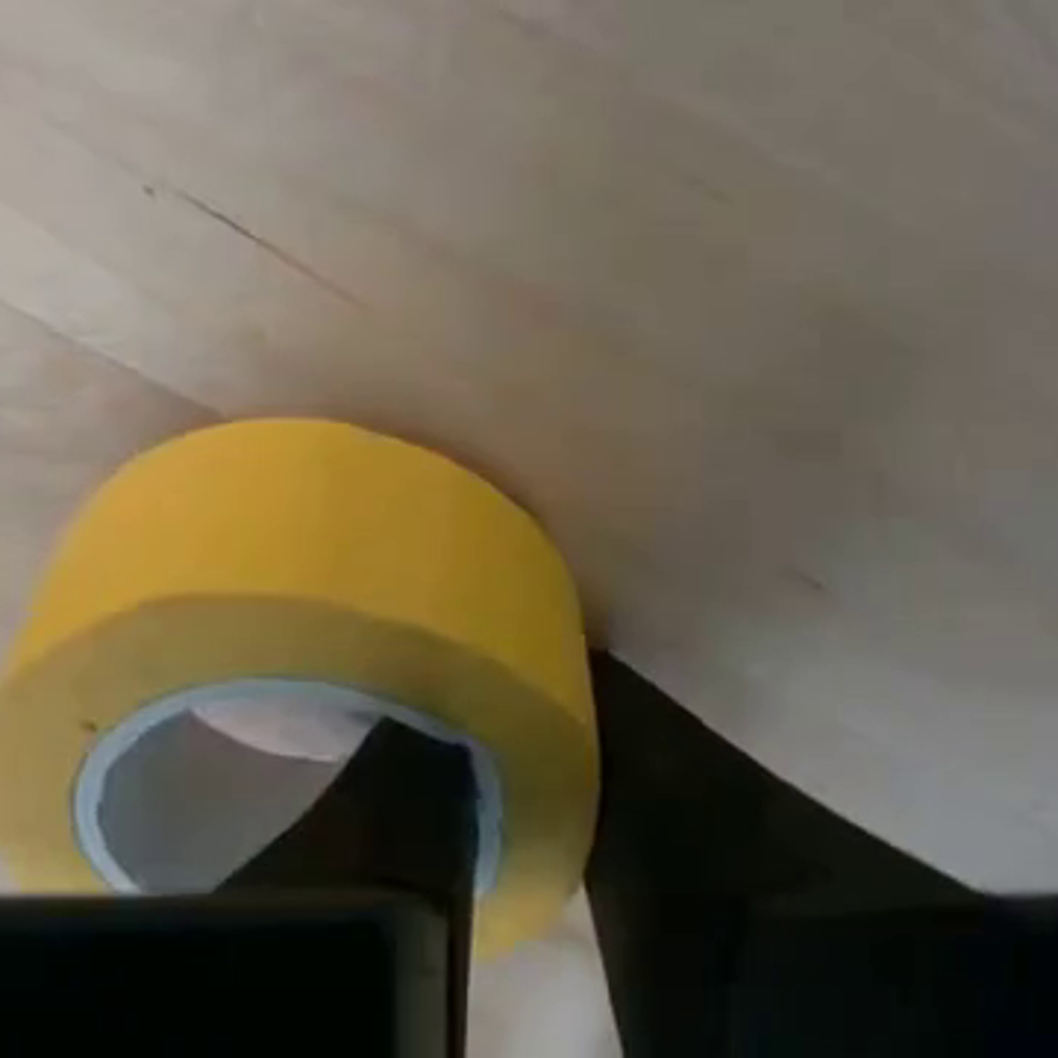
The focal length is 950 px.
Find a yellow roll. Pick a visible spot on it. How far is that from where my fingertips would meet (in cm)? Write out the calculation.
Where the fingertips would meet: at (518, 696), depth ≈ 10.9 cm
Yellow roll: at (286, 553), depth ≈ 7.5 cm
Ahead = object depth - fingertip depth = 7.5 - 10.9 = -3.4 cm
Right of the fingertips ≈ -2.2 cm
Down from the fingertips ≈ -1.7 cm
Distance = √(ahead² + right² + down²) = √((-3.4)² + (-2.2)² + (-1.7)²) = 4.4 cm
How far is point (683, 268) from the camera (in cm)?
6.5
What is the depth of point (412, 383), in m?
0.075
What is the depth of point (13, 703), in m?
0.083
